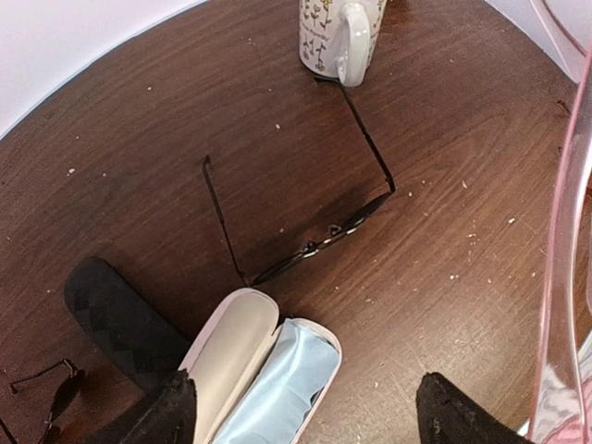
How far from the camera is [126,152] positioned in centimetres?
30.2

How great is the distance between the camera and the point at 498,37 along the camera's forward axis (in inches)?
15.06

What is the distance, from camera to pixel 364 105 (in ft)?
1.060

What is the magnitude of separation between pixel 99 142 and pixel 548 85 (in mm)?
652

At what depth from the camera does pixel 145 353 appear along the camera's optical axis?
213 millimetres

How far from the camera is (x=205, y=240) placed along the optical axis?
0.907 ft

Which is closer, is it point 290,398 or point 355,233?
point 290,398

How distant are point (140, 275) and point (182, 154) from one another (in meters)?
0.130

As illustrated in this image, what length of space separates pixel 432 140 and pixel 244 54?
0.250 metres

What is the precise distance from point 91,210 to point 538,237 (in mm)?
497

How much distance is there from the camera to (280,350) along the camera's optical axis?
0.768 feet

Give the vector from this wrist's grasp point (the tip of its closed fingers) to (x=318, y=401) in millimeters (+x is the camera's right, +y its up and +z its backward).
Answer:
(10, -75, -118)

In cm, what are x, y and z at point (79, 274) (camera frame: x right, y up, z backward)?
(-20.6, -3.9, -23.4)

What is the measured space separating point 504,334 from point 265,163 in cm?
29.6

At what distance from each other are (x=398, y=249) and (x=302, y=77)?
0.728 ft

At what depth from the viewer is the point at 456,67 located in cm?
35.1

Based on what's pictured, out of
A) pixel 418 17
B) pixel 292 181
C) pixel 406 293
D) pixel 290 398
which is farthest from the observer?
pixel 418 17

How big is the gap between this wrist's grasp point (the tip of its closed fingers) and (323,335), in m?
0.144

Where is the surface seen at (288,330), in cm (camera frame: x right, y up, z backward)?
(-1.2, -7.8, -23.7)

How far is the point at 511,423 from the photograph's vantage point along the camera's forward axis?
22.9 centimetres

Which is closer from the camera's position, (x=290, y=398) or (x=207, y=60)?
(x=290, y=398)

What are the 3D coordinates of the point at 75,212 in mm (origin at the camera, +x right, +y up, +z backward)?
(-253, 21, -282)

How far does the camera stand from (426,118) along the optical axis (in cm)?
32.1

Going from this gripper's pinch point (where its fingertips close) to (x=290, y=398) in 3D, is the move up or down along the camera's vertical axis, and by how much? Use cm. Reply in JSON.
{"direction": "down", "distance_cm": 7.7}

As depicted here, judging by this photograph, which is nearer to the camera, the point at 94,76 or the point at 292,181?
the point at 292,181

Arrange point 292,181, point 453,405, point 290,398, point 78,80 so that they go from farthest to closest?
1. point 78,80
2. point 292,181
3. point 290,398
4. point 453,405

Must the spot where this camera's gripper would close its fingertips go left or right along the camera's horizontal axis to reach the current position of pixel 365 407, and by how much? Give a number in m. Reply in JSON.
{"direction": "right", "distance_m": 0.053}
